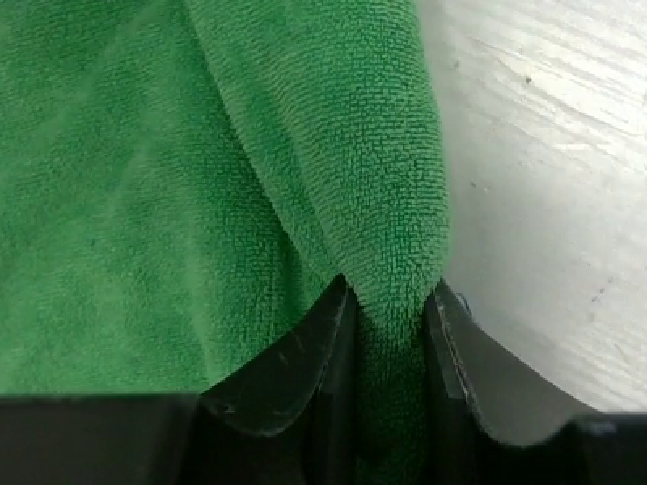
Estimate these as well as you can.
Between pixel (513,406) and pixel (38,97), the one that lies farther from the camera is pixel (38,97).
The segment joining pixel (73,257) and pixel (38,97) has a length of 4 centimetres.
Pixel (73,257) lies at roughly 18 centimetres from the camera.
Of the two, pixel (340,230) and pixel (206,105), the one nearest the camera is pixel (340,230).
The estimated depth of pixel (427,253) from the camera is 13 centimetres.
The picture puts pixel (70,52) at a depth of 18 centimetres.
